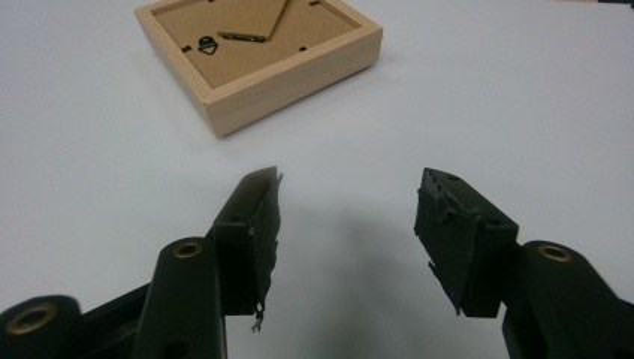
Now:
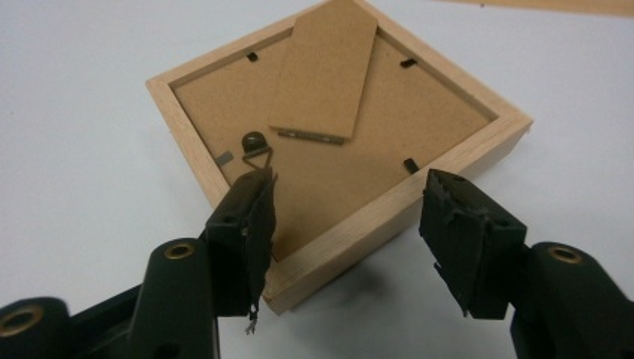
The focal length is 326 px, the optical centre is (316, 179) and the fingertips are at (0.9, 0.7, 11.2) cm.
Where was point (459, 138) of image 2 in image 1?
[335, 36]
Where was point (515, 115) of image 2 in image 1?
[372, 25]
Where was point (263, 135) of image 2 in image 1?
[213, 37]
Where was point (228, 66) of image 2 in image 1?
[193, 4]
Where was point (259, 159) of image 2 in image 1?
[209, 49]
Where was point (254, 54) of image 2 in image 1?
out of view
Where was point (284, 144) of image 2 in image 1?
[226, 42]
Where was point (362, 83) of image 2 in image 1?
[280, 10]
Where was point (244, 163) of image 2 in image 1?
[199, 51]
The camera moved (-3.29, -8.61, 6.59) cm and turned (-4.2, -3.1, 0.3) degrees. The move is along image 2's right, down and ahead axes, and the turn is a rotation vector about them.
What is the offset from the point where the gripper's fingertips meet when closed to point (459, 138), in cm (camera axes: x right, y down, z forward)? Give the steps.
Match in image 1: (335, 36)
Lens distortion: small
Without the rotation = (335, 36) rotated by (4.2, 3.1, -0.3) degrees = (353, 6)
Parallax in y = 6 - 138 = -132 px
Pixels from centre = 6 - 179 = -173 px
Depth = (focal length * move down - pixels from centre * move ahead) / parallax = (326 * (-8.61) - (-173) * 6.59) / (-132) = (-2806.86 - (-1140.07)) / (-132) = -1666.79 / (-132) = 12.6 cm
Right of the camera = (x - centre x) * depth / focal length = (459 - 316) * 12.6 / 326 = 5.5 cm
Down from the camera = (y - centre y) * depth / focal length = (138 - 179) * 12.6 / 326 = -1.6 cm
Offset = (right, down, depth) - fingertips = (5.5, -1.6, 12.6) - (0.9, 0.7, 11.2) = (4.6, -2.3, 1.4) cm
Between the fingers? no
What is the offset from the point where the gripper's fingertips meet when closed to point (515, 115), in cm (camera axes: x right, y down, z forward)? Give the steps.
Match in image 1: (372, 25)
Lens distortion: small
Without the rotation = (372, 25) rotated by (4.2, 3.1, -0.3) degrees = (392, -8)
Parallax in x = 392 - 515 = -123 px
Pixels from centre = 392 - 316 = 76 px
Depth = (focal length * move right - pixels from centre * move ahead) / parallax = (326 * (-3.29) - 76 * 6.59) / (-123) = (-1072.54 - 500.84) / (-123) = -1573.38 / (-123) = 12.8 cm
Right of the camera = (x - centre x) * depth / focal length = (515 - 316) * 12.8 / 326 = 7.8 cm
Down from the camera = (y - centre y) * depth / focal length = (115 - 179) * 12.8 / 326 = -2.5 cm
Offset = (right, down, depth) - fingertips = (7.8, -2.5, 12.8) - (0.9, 0.7, 11.2) = (6.9, -3.2, 1.6) cm
Between the fingers? no
